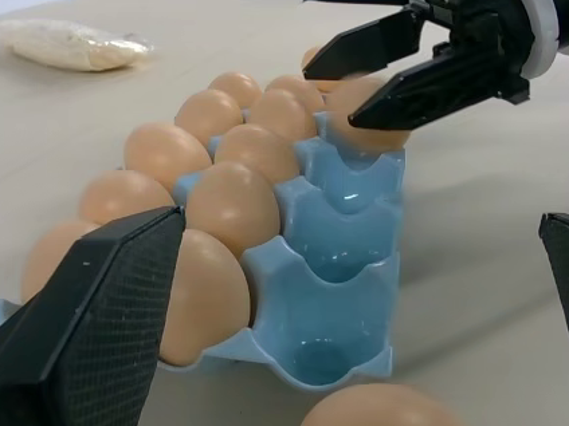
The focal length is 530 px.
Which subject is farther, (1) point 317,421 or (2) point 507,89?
(2) point 507,89

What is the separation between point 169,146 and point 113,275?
0.649 ft

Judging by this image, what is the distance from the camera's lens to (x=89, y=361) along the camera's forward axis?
2.59 inches

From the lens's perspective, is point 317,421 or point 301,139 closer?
point 317,421

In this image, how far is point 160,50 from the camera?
1.950ft

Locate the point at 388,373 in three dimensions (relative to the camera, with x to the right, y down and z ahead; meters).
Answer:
(0.031, 0.047, 0.155)

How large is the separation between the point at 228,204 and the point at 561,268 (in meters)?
0.143

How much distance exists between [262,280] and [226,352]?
0.115ft

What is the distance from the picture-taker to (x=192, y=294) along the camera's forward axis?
0.179 m

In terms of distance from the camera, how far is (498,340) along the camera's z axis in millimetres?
207

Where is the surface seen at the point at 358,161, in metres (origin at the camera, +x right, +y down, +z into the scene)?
(0.039, -0.027, 0.273)

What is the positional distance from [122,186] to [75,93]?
0.306 m

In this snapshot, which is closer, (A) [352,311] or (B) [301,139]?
(A) [352,311]

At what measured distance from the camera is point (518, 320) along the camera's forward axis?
215mm

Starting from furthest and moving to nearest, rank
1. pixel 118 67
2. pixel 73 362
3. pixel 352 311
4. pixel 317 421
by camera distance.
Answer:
pixel 118 67
pixel 352 311
pixel 317 421
pixel 73 362

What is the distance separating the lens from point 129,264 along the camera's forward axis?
0.078 metres

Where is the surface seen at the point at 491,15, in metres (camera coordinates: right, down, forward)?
(0.095, -0.091, 0.232)

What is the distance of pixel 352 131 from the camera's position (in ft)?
0.874

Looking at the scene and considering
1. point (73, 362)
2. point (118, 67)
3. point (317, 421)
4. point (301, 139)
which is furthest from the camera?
point (118, 67)

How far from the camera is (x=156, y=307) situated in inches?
3.51

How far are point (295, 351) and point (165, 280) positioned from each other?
109mm

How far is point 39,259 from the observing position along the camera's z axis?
0.192 metres

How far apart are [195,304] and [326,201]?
3.42 inches
